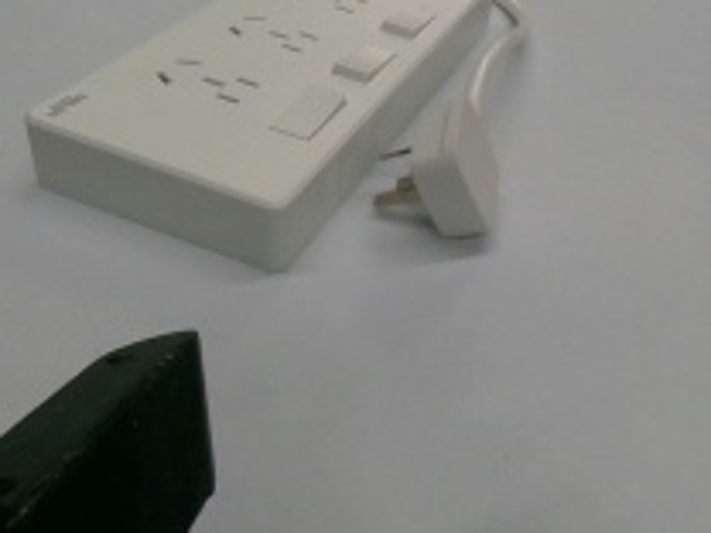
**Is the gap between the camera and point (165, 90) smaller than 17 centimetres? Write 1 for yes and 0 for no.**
0

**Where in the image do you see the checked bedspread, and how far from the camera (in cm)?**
I don't see the checked bedspread anywhere in the frame.

